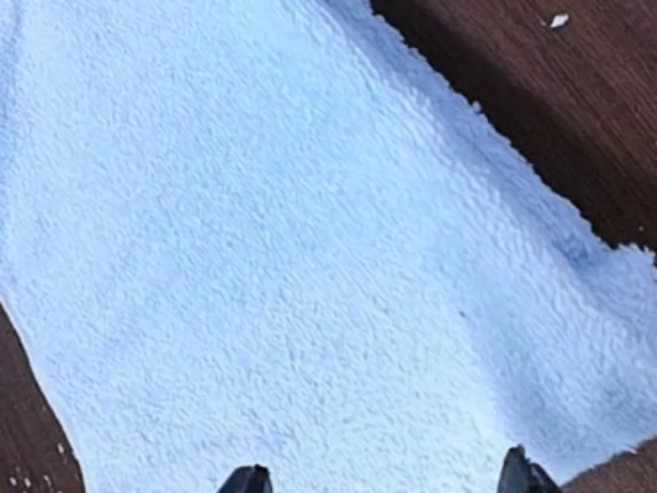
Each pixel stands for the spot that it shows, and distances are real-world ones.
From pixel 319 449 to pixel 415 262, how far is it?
0.197 feet

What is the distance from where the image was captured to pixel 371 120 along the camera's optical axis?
14.9 cm

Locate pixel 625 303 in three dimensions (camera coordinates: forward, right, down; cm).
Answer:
(12.2, 6.5, 1.4)

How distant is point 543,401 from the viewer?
0.13 m

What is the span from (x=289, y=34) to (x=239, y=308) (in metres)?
0.08

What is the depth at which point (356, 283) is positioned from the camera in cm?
15.6

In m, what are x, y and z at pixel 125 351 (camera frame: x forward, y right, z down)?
(0.195, -0.068, 0.036)

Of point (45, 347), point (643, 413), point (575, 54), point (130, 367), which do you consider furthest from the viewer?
point (45, 347)

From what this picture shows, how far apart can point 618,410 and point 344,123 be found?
0.10m

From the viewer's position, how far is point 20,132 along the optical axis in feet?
0.73

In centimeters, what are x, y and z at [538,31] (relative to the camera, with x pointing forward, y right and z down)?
(15.0, 5.7, -5.8)

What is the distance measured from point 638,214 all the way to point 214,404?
0.433ft

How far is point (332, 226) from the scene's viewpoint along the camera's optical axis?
15.9 centimetres

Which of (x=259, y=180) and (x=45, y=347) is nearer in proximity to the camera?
(x=259, y=180)

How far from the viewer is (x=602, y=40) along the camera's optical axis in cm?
14.3

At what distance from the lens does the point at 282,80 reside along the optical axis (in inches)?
6.43

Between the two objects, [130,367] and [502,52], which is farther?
[130,367]

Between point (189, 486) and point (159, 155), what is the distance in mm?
106

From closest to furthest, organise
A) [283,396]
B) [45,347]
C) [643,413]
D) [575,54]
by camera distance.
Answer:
1. [643,413]
2. [575,54]
3. [283,396]
4. [45,347]

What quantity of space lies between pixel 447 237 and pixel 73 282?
5.48 inches

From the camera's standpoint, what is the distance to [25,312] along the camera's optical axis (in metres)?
0.22

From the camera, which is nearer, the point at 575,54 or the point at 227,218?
the point at 575,54

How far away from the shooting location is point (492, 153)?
0.478 feet
